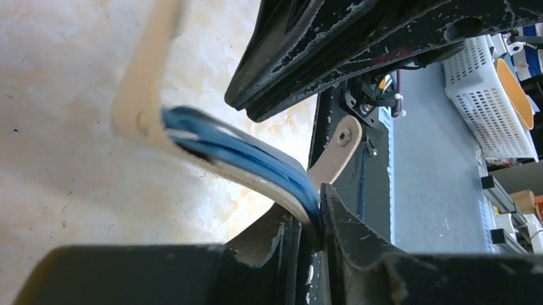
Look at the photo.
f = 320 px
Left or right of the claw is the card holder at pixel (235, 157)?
Compared with the jaws, the card holder at pixel (235, 157) is off to the left.
